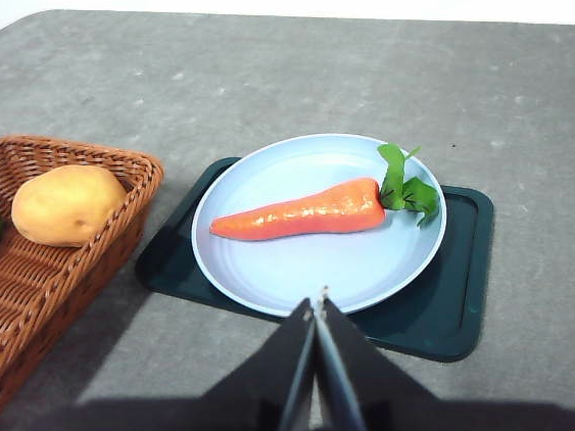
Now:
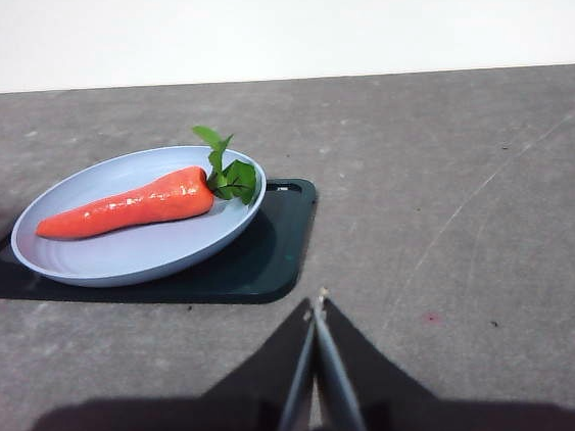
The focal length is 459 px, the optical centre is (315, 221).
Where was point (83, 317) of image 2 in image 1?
[262, 338]
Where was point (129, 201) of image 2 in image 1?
[303, 213]
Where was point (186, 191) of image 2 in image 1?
[360, 207]
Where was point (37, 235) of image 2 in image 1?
[211, 233]
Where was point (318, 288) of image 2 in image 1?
[503, 354]
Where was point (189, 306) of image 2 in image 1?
hidden
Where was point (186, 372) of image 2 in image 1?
out of view
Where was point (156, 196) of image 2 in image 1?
[331, 210]
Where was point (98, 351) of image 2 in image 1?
hidden
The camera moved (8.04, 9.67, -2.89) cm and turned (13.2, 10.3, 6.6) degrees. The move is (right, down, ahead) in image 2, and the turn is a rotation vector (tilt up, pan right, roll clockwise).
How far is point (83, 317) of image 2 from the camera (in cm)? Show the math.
In image 1: (262, 338)
Lens distortion: small
Without the rotation = (262, 338) rotated by (-13.2, -10.3, -6.6) degrees = (189, 479)
Shift in y = 479 - 317 = 162 px
Pixels from centre = 479 - 221 = 258 px
Depth = (focal length * move down - pixels from centre * move ahead) / shift = (459 * 9.67 - 258 * (-2.89)) / 162 = (4438.53 - (-745.62)) / 162 = 5184.15 / 162 = 32.0 cm
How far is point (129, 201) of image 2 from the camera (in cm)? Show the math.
In image 1: (303, 213)
Lens distortion: small
Without the rotation = (303, 213) rotated by (-13.2, -10.3, -6.6) degrees = (223, 328)
Shift in y = 328 - 201 = 127 px
Pixels from centre = 328 - 221 = 107 px
Depth = (focal length * move down - pixels from centre * move ahead) / shift = (459 * 9.67 - 107 * (-2.89)) / 127 = (4438.53 - (-309.23)) / 127 = 4747.76 / 127 = 37.4 cm
